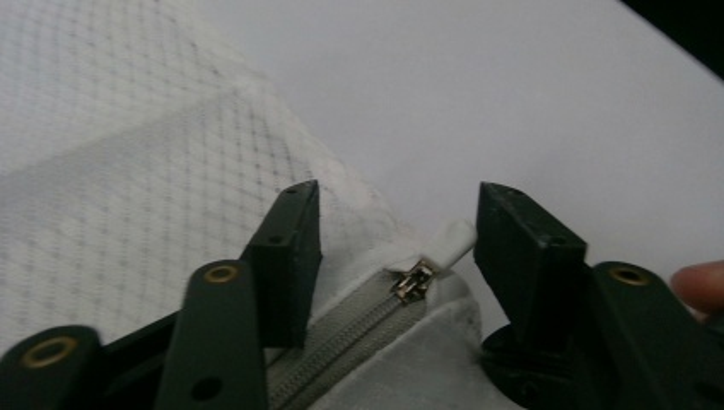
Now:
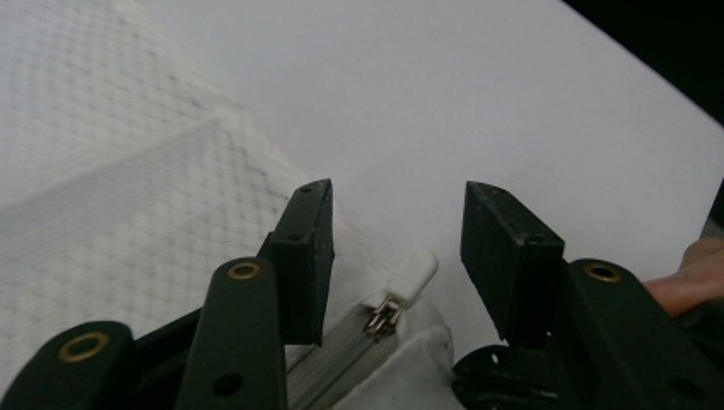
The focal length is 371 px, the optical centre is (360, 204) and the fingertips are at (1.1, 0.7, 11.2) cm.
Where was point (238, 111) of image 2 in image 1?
[259, 81]
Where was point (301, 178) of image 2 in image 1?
[321, 149]
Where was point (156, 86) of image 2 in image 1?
[176, 52]
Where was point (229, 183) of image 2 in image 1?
[247, 152]
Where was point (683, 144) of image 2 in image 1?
out of view
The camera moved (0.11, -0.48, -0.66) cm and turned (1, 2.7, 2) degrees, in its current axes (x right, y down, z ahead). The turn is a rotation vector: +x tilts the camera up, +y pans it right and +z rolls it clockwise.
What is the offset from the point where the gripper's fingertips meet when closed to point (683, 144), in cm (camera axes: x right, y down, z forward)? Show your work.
Same point in image 1: out of view, so can't triangulate
Depth by eye ~ 25.1 cm
Right of the camera ~ 22.2 cm
Down from the camera ~ -4.1 cm
Offset = (right, down, depth) - fingertips = (22.2, -4.1, 25.1) - (1.1, 0.7, 11.2) = (21.1, -4.8, 13.9) cm
Is that point where the fingertips would close? no
